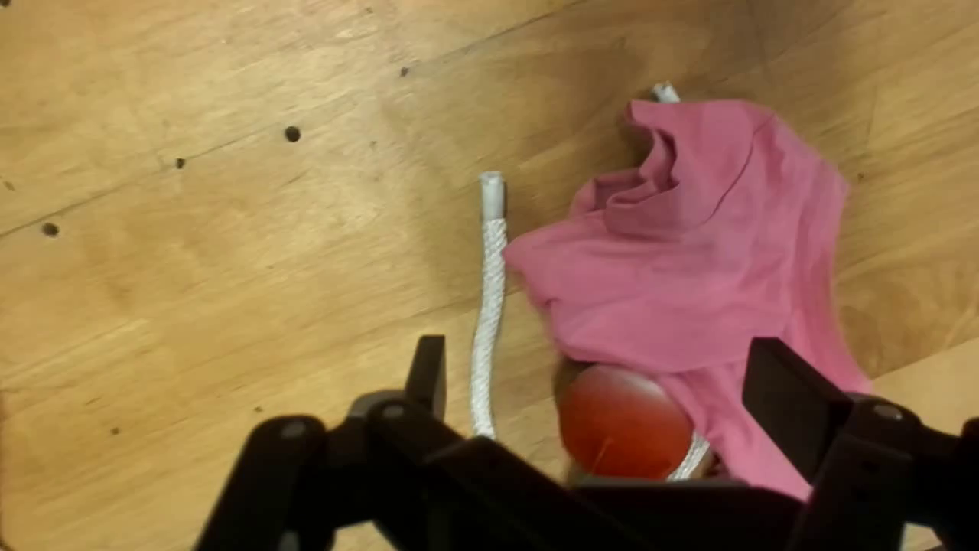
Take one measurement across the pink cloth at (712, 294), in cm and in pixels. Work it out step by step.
Actual size: about 16.5 cm
Edges: (652, 378), (814, 152)
Apparent size = sqrt((814 - 652)^2 + (378 - 152)^2) = 278 px
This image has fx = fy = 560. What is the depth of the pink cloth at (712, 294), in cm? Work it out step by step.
Depth = focal length * actual size / apparent size = 560 * 16.5 / 278 = 33.2 cm
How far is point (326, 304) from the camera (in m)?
0.365
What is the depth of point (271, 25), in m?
0.334
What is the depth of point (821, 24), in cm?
35.1
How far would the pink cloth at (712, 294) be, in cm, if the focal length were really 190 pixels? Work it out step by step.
Depth = focal length * actual size / apparent size = 190 * 16.5 / 278 = 11.3 cm
